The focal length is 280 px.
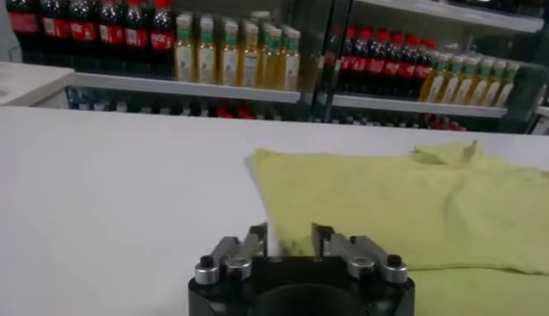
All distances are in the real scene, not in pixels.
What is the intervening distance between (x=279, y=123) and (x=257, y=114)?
691 millimetres

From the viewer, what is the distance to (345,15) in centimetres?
84.5

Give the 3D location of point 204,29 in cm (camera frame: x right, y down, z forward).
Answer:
(-22.1, -40.1, 89.1)

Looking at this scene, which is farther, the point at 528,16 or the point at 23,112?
the point at 528,16

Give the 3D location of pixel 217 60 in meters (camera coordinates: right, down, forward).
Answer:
(-0.189, -0.323, 0.948)

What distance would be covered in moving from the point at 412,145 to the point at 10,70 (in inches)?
31.73

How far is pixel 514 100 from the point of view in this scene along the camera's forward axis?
1244 millimetres

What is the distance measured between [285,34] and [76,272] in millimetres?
947

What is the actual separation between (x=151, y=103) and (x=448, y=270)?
112.1cm

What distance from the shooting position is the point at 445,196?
0.359m

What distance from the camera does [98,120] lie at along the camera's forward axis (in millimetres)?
412

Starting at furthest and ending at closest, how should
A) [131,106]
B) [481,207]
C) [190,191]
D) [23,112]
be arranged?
[131,106] → [23,112] → [481,207] → [190,191]

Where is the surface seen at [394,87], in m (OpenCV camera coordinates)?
(0.478, -0.279, 1.125)

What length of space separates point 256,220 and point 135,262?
4.19 inches

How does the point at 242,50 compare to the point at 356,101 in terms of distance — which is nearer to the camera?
the point at 242,50

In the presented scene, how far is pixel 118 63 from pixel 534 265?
102.9 cm

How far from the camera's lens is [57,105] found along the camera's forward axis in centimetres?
61.4

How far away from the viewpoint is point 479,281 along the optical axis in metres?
0.237

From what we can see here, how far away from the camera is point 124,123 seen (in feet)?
1.357

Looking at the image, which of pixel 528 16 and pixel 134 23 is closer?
pixel 134 23

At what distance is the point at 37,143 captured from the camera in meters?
0.332

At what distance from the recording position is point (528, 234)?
0.312 meters

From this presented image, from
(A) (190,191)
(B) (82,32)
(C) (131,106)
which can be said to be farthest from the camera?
(C) (131,106)
